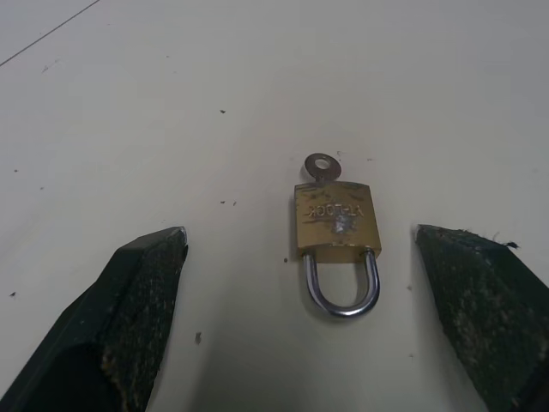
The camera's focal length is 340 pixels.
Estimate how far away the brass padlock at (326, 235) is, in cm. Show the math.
Actual size ~ 2.3 cm
Opposite edges: (296, 237), (378, 233)
Size in the image = sqrt((378 - 296)**2 + (237 - 233)**2) = 82 px
Distance = focal length * actual size / size in the image = 340 * 2.3 / 82 = 9.5 cm
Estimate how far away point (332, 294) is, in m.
0.095
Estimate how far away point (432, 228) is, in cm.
9.6
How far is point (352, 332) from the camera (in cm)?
9.0
